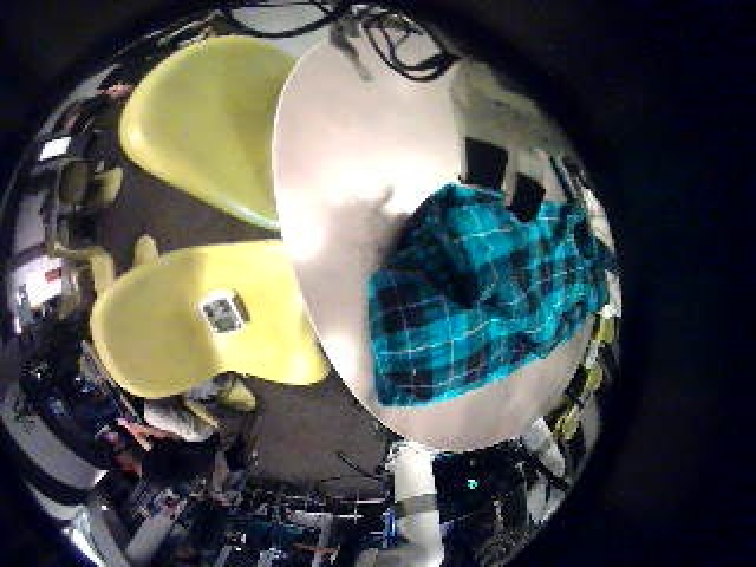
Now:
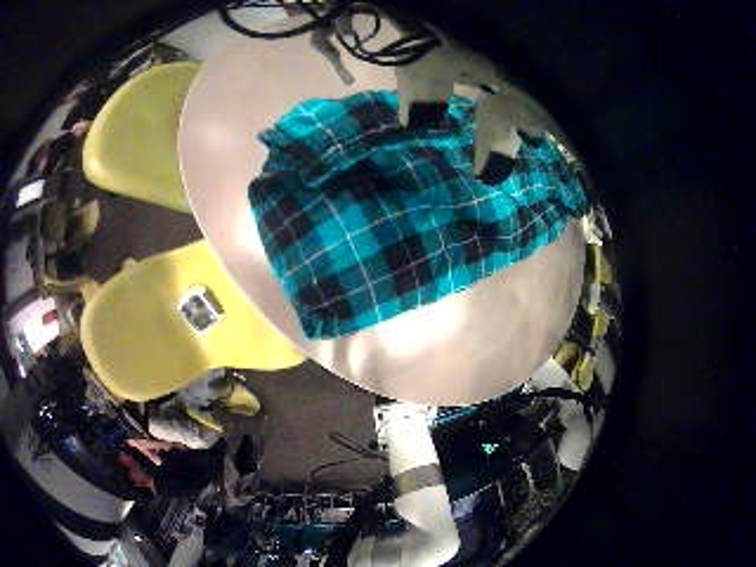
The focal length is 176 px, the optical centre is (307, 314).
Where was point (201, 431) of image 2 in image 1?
[197, 424]
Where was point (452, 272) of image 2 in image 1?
[499, 369]
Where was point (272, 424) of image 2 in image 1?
[265, 424]
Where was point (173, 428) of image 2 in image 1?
[169, 417]
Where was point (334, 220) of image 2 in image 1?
[444, 322]
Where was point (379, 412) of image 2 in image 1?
[395, 446]
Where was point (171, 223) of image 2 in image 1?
[198, 208]
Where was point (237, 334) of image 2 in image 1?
[259, 344]
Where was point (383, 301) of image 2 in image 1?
[452, 389]
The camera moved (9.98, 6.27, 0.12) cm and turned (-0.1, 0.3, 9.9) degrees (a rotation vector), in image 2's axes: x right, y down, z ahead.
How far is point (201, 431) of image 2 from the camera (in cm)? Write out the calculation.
Same point in image 1: (197, 424)
Lens distortion: too large to triangulate
Depth by eye ≈ 86.9 cm
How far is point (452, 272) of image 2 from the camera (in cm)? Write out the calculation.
Same point in image 1: (499, 369)
Lens distortion: too large to triangulate
Depth by eye ≈ 13.4 cm
